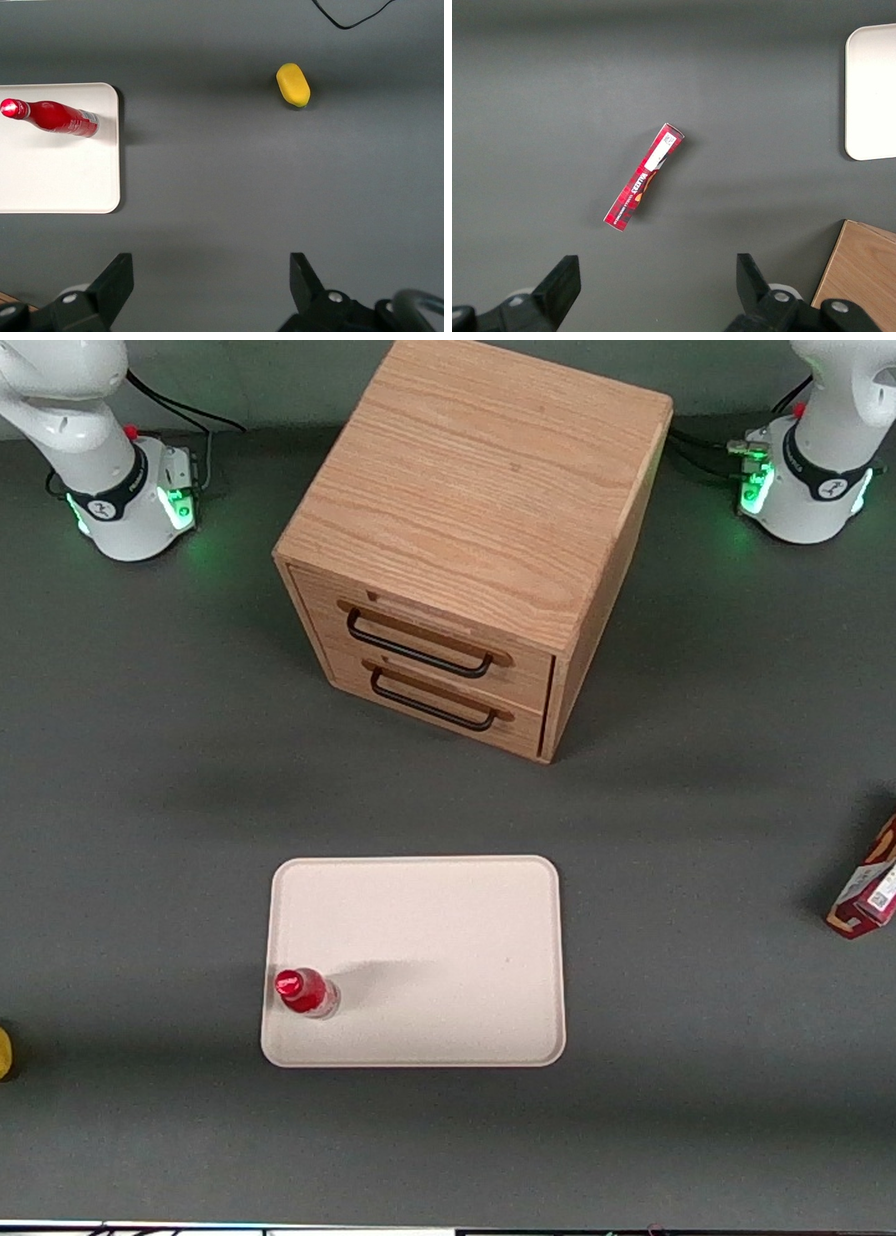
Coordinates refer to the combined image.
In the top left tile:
(1) In which lateral direction, left or right, does the bottle at (55, 117) sit relative to the gripper?
Solution: Left, that's it.
(2) Give the along-axis distance from the fingertip plane to the bottle at (55, 117). Answer in millimeters.
Solution: Roughly 282 millimetres ahead of the tips.
